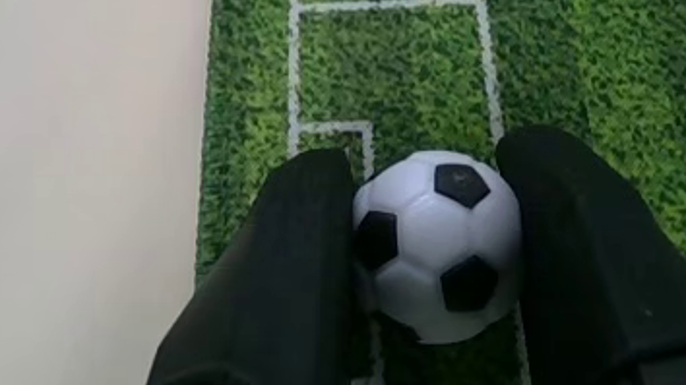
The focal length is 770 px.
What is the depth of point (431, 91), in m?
0.117
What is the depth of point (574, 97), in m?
0.117
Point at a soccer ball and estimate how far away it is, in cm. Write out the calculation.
Location: (438, 242)
Endpoints: (436, 151), (436, 343)
Span in pixels = 343 − 151 = 192 px
Actual span ≈ 2.1 cm
Distance = focal length × actual span / span in pixels = 770 × 2.1 / 192 = 8.4 cm
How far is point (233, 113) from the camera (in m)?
0.116
